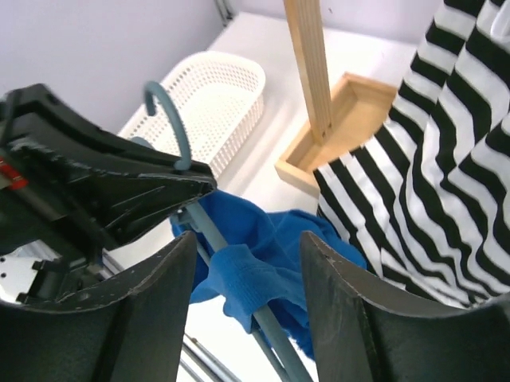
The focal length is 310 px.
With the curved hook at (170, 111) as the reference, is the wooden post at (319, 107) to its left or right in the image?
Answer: Right.
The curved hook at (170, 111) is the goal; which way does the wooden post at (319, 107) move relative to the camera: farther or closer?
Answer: Closer.
